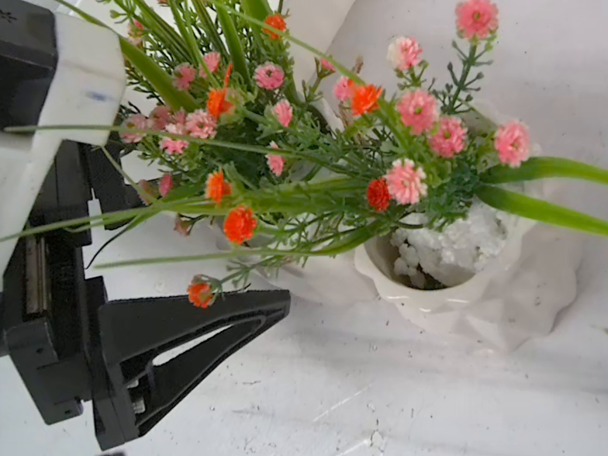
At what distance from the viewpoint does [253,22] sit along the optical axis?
19.9cm

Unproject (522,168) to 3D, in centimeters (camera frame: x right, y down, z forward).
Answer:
(6.6, -1.7, 14.9)

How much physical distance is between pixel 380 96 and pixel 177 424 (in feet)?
0.916

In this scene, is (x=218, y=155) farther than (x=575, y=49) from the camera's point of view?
No

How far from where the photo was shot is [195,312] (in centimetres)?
21.9

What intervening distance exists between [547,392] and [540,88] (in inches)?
5.94

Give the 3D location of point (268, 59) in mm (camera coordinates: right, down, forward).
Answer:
(-13, -62, 204)

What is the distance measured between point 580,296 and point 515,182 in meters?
0.102

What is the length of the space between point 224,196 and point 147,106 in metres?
0.087

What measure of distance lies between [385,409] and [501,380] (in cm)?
6.2

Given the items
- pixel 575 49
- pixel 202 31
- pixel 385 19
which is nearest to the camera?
pixel 202 31

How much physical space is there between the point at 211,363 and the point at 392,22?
0.242 meters

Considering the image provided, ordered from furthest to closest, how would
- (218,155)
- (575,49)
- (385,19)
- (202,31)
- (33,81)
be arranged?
1. (385,19)
2. (575,49)
3. (202,31)
4. (218,155)
5. (33,81)

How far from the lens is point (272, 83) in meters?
0.192

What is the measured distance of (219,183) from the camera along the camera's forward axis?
0.150 m

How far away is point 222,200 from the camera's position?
0.490 ft

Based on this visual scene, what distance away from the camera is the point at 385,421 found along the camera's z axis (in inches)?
10.54

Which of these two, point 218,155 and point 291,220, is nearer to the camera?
point 291,220

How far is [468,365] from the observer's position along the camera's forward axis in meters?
0.251

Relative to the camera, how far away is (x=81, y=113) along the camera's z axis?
177mm

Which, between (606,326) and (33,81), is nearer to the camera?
(33,81)

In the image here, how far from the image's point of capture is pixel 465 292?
183 millimetres

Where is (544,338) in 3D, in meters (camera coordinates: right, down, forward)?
(0.113, 0.048, 0.233)
